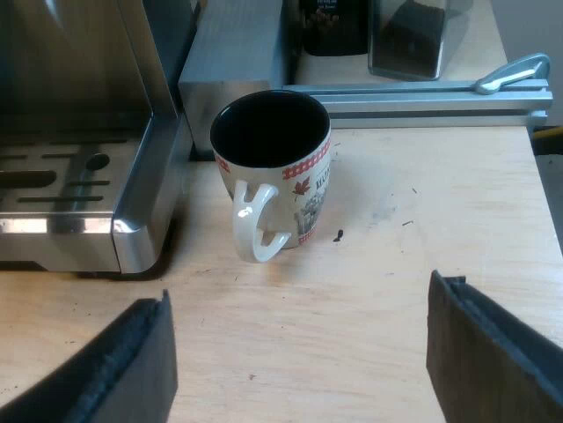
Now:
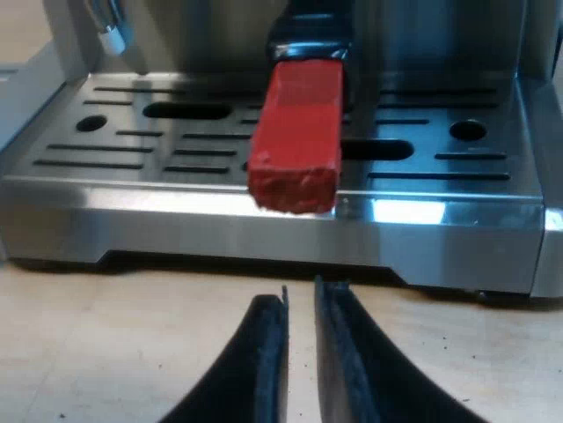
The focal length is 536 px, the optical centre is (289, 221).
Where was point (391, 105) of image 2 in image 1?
[58, 142]
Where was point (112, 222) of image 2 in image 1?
out of view
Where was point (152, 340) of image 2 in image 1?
out of view
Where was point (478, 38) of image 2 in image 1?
[117, 91]
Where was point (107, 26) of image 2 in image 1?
out of view
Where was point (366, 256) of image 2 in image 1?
[16, 255]
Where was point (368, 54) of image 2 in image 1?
[48, 101]
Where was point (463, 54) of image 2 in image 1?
[113, 101]
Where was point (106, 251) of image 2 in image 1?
out of view
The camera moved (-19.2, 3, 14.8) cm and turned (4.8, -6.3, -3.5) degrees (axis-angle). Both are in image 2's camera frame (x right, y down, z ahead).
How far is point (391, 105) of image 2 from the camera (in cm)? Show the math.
Match in image 1: (58, 142)
Lens distortion: small
Corrected for the turn = (58, 142) rotated by (-4.8, 6.3, 3.5) degrees = (130, 178)
Disparity in x = 130 - 391 = -261 px
Pixels from centre = 130 - 289 = -159 px
Depth = (focal length * move right - pixels from centre * move ahead) / disparity = (536 * (-19.2) - (-159) * 14.8) / (-261) = (-10291.2 - (-2353.2)) / (-261) = -7938 / (-261) = 30.4 cm
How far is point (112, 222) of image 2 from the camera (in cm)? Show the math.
Match in image 1: out of view, so can't triangulate
Depth by eye: about 27.5 cm
